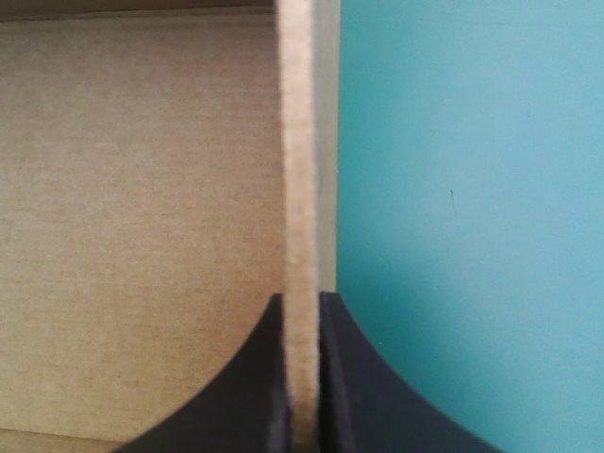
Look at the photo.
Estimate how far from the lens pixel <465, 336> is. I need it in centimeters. Roughly 34.9 cm
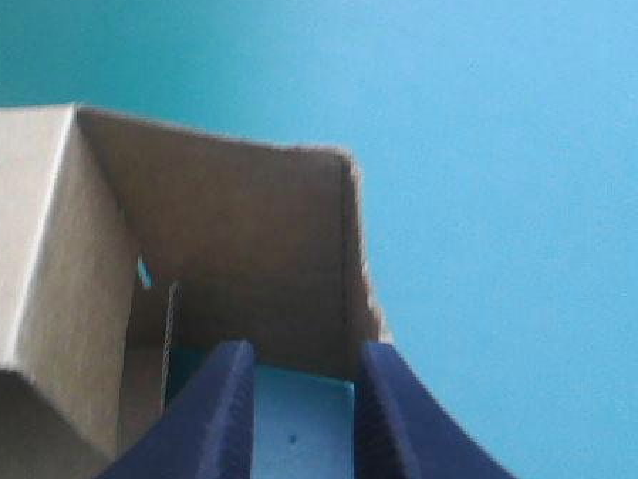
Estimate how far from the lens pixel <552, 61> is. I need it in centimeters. Roughly 49.5 cm
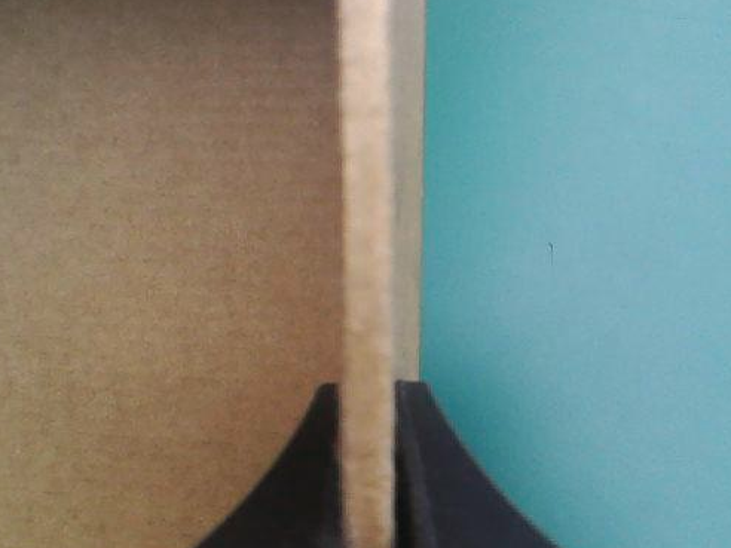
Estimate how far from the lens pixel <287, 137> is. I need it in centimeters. Roughly 17.6 cm
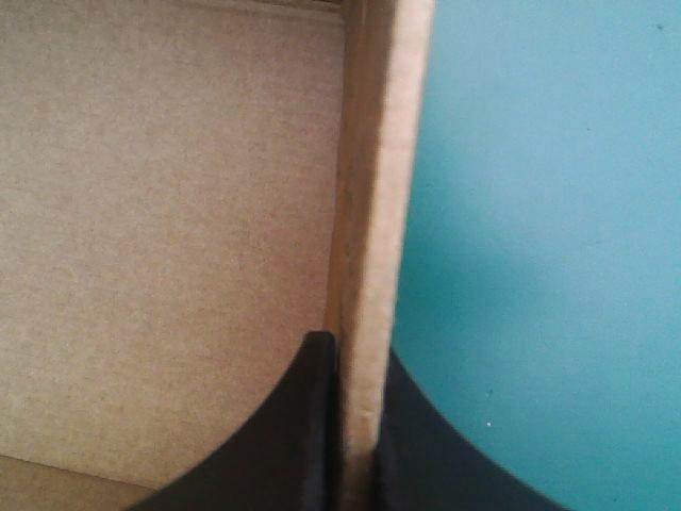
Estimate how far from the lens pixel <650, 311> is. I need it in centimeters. Roughly 16.7 cm
